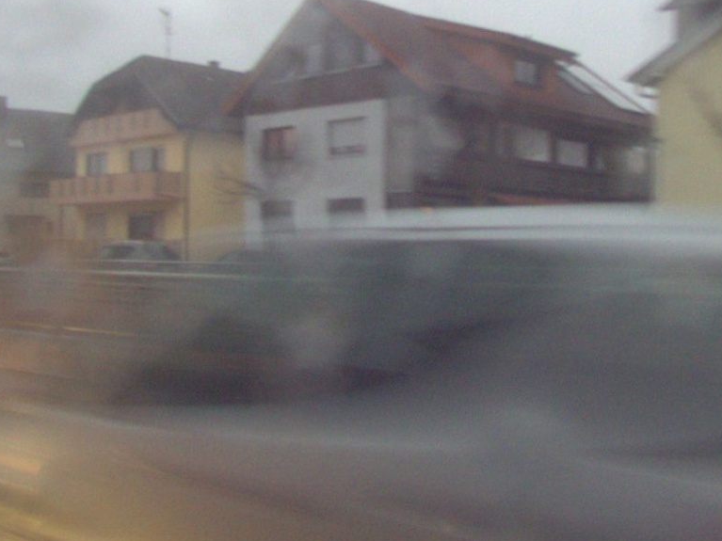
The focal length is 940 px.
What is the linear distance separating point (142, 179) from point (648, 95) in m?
24.7

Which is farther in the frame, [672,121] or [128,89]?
[128,89]

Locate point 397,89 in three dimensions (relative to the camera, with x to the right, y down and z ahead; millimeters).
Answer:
(1187, -5793, 30629)

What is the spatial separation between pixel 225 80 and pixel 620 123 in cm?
1918

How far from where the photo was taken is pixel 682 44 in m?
23.7

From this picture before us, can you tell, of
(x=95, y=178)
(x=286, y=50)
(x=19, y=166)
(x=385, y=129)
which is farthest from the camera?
(x=19, y=166)

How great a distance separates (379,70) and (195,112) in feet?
29.0

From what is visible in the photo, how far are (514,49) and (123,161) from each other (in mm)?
19145

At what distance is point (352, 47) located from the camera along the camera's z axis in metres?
32.3

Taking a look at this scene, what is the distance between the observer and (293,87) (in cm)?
3465

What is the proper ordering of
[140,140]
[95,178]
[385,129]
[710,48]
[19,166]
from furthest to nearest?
1. [19,166]
2. [95,178]
3. [140,140]
4. [385,129]
5. [710,48]

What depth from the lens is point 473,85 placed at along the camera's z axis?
3231 cm

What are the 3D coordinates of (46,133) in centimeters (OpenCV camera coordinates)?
(-2273, -968, 6764)

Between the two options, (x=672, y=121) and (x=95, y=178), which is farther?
(x=95, y=178)

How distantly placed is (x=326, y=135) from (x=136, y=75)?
43.9 ft

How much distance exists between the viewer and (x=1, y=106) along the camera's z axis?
66.0m

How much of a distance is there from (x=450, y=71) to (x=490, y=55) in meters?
1.93

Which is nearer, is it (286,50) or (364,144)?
(364,144)

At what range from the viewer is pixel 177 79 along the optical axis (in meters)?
43.3

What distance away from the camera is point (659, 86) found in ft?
79.5

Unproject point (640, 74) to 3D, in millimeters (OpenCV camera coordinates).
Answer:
(7330, -5002, 24370)

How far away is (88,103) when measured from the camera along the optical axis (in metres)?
43.3

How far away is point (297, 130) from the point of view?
3420cm
